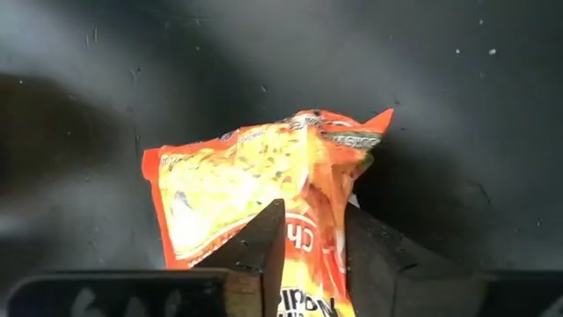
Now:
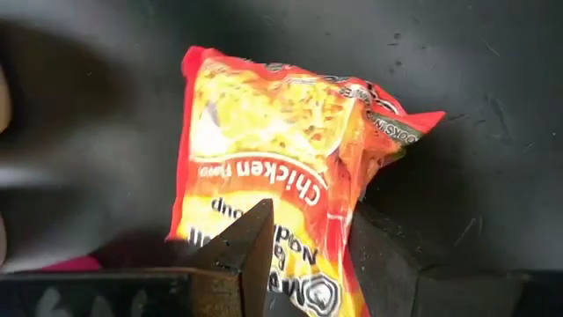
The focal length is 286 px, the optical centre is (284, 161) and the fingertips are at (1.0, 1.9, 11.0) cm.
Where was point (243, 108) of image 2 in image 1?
[208, 184]
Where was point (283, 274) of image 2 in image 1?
out of view
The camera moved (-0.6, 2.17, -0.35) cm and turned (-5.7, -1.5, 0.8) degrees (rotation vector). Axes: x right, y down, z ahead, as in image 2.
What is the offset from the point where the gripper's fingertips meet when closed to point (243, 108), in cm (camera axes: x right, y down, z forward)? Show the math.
In image 1: (208, 184)
Lens distortion: small
Corrected for the turn = (208, 184) rotated by (5.7, 1.5, -0.8) degrees = (216, 156)
Disparity in y = 156 − 108 = 48 px
Pixels from centre = 156 − 161 = -5 px
Depth = (focal length × move down − pixels from centre × move ahead) ÷ disparity = (286 × 2.17 − (-5) × (-0.35)) ÷ 48 = (620.62 − 1.75) ÷ 48 = 618.87 ÷ 48 = 12.9 cm
Right of the camera = (x − centre x) × depth ÷ focal length = (243 − 284) × 12.9 ÷ 286 = -1.8 cm
Down from the camera = (y − centre y) × depth ÷ focal length = (108 − 161) × 12.9 ÷ 286 = -2.4 cm
From the fingertips = (right, down, depth) − fingertips = (-1.8, -2.4, 12.9) − (1.0, 1.9, 11.0) = (-2.8, -4.3, 1.9) cm
Between the fingers? no
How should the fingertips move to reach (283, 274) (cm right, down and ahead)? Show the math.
In image 1: out of view, so can't triangulate
Estimated depth ≈ 11.2 cm
Right of the camera = (x − centre x) × depth ÷ focal length = (283 − 284) × 11.2 ÷ 286 = 0.0 cm
Down from the camera = (y − centre y) × depth ÷ focal length = (274 − 161) × 11.2 ÷ 286 = 4.4 cm
From the fingertips = (right, down, depth) − fingertips = (0.0, 4.4, 11.2) − (1.0, 1.9, 11.0) = (-1.0, 2.5, 0.2) cm
Between the fingers? no
